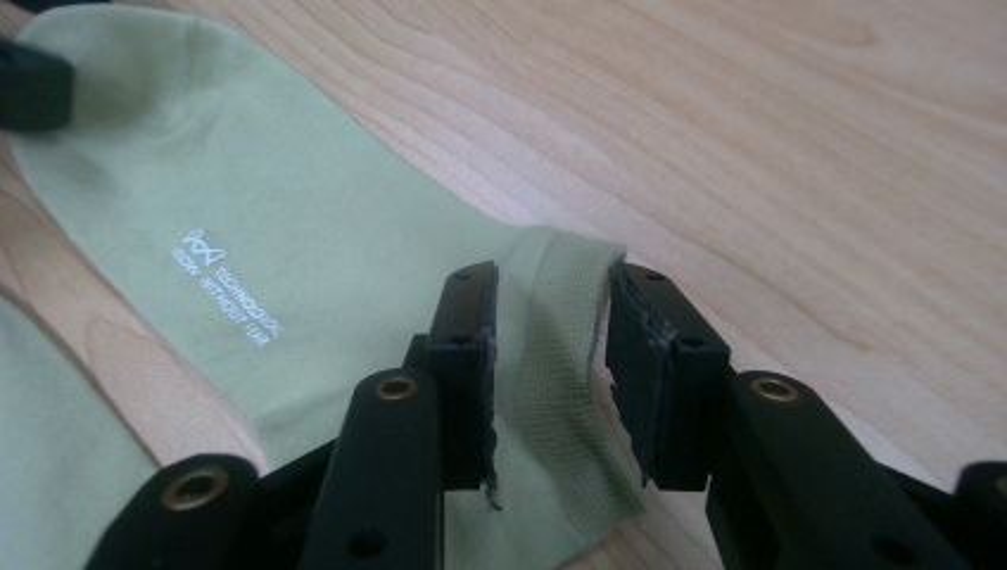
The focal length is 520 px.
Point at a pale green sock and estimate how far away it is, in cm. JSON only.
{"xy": [279, 243], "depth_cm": 12.9}
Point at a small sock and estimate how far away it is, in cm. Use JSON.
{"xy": [79, 466], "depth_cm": 11.5}
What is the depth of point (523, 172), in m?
0.148
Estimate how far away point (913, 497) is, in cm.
6.3
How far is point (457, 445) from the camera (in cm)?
7.6
